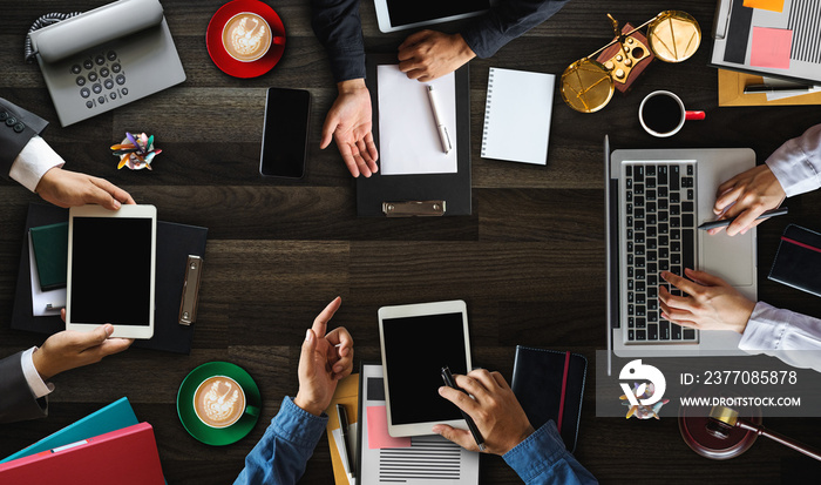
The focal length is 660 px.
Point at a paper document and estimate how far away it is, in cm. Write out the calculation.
Pixel: (414, 123)
Edges: (397, 65), (422, 173)
Apparent size = sqrt((422 - 397)^2 + (173 - 65)^2) = 111 px
Real size: about 17.1 cm
Depth = focal length * real size / apparent size = 660 * 17.1 / 111 = 101.7 cm
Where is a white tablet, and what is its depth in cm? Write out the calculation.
Pixel: (422, 363)
Edges: (414, 435), (429, 303)
Apparent size = sqrt((429 - 414)^2 + (435 - 303)^2) = 133 px
Real size: about 20.3 cm
Depth = focal length * real size / apparent size = 660 * 20.3 / 133 = 100.7 cm
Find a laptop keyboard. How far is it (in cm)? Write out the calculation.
Pixel: (657, 244)
Edges: (650, 341), (662, 162)
Apparent size = sqrt((662 - 650)^2 + (341 - 162)^2) = 179 px
Real size: about 27.2 cm
Depth = focal length * real size / apparent size = 660 * 27.2 / 179 = 100.3 cm
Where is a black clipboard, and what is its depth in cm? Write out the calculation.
Pixel: (164, 281)
Edges: (19, 278), (183, 283)
Apparent size = sqrt((183 - 19)^2 + (283 - 278)^2) = 164 px
Real size: about 25.6 cm
Depth = focal length * real size / apparent size = 660 * 25.6 / 164 = 103.0 cm
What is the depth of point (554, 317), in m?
1.036
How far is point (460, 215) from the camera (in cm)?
103.6
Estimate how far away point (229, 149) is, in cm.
103.6
